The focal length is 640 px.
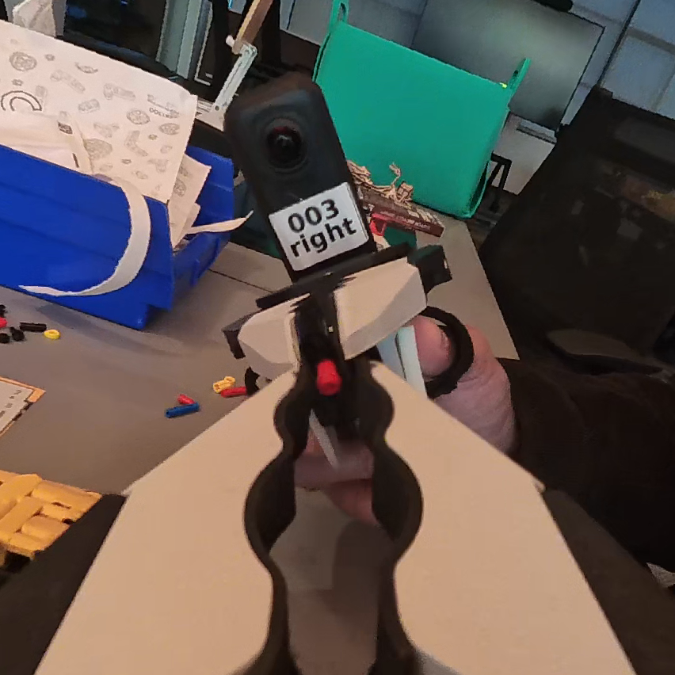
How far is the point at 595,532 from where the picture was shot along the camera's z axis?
0.09 meters

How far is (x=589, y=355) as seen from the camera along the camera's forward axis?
2.919ft

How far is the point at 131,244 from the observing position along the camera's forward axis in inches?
16.56

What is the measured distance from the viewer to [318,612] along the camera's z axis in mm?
288

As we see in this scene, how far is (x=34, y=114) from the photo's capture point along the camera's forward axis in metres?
0.54

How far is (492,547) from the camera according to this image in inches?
3.22

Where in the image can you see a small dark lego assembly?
[324, 369]
